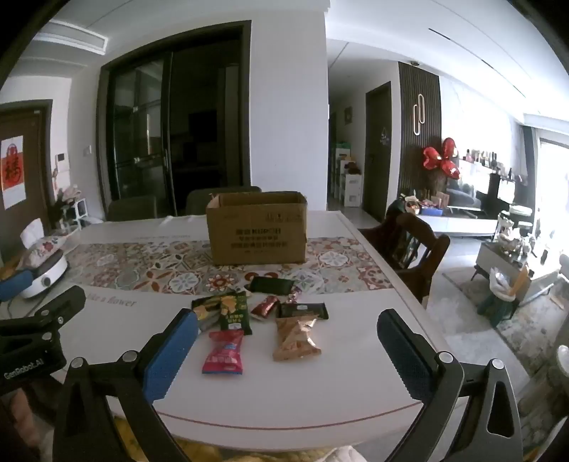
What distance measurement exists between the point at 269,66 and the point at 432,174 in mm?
2293

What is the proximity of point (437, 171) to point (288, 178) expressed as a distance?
6.613 ft

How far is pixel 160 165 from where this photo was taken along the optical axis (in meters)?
1.624

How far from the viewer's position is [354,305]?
0.393 meters

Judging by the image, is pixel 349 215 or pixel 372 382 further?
pixel 349 215

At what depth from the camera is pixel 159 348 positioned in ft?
0.221

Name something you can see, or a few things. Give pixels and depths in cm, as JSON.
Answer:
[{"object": "red pack", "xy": [223, 351], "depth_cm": 27.1}, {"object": "box", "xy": [257, 227], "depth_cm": 49.2}]

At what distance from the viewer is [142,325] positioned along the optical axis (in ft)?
1.055

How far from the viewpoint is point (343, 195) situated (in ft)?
12.285

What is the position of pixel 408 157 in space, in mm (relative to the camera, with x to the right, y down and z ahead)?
(1501, -1084, 2294)

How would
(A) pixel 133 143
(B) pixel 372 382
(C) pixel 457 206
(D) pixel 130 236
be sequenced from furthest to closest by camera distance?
(C) pixel 457 206 → (A) pixel 133 143 → (D) pixel 130 236 → (B) pixel 372 382

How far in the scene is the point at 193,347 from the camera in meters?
0.294

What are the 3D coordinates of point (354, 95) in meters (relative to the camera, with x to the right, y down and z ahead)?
(1.262, -2.818, 3.316)

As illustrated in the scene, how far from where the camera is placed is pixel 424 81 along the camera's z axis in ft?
5.972

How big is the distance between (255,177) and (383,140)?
2243mm

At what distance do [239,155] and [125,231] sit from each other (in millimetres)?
1132

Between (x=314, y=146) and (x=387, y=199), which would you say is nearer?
(x=314, y=146)

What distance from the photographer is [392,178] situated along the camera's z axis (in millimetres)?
2586
